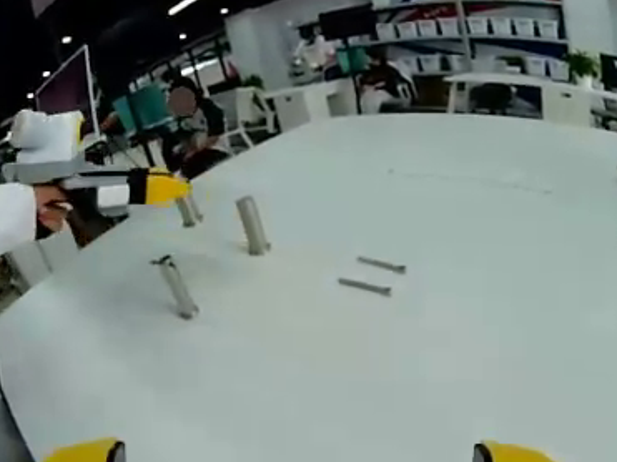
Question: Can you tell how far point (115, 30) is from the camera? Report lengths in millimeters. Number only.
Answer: 1588

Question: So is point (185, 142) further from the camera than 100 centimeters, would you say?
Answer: Yes

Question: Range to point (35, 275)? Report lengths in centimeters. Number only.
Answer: 162.2

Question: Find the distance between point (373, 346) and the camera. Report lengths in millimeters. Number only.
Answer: 242

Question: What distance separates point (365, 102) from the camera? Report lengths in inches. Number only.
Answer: 166.9

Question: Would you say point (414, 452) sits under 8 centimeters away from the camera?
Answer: No

